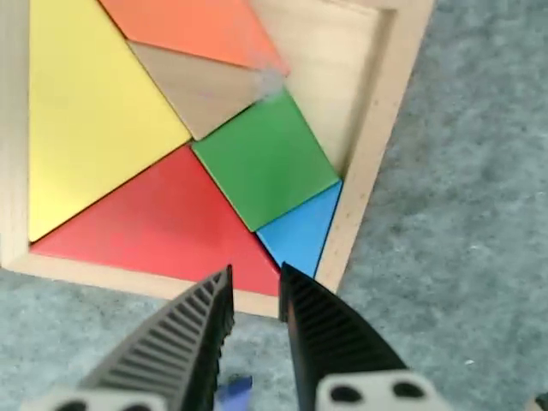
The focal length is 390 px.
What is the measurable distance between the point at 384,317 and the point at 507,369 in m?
0.09

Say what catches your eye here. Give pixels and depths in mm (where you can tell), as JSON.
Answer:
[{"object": "green square", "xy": [261, 157], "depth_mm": 124}, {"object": "red triangle", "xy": [155, 223]}, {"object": "tan triangle", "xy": [198, 86], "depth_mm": 111}, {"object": "square wooden tray", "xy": [377, 154], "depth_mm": 124}, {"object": "small blue triangle", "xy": [300, 232], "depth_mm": 140}, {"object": "yellow triangle", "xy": [86, 120], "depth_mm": 114}]

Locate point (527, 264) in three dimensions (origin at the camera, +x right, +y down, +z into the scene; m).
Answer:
(0.108, 0.023, 0.161)

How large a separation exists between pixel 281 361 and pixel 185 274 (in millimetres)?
67

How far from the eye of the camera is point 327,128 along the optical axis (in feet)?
0.40

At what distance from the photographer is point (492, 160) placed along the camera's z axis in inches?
5.24

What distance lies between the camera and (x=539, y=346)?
19.2cm

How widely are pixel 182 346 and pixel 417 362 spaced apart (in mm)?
143

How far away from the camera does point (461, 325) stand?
0.580 feet

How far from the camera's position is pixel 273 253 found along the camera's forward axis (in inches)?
5.63

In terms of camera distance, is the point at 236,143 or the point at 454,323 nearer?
the point at 236,143

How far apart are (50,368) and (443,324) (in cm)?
17.8

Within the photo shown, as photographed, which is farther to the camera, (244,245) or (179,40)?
(244,245)

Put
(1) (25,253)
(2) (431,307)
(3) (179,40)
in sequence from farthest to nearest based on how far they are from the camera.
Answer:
(2) (431,307)
(1) (25,253)
(3) (179,40)

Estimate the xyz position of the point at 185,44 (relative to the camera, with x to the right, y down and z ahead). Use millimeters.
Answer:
(-22, -44, 105)

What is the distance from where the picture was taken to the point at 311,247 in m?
0.14

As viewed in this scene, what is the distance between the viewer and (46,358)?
0.17 meters

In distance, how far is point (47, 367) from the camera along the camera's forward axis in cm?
17.4
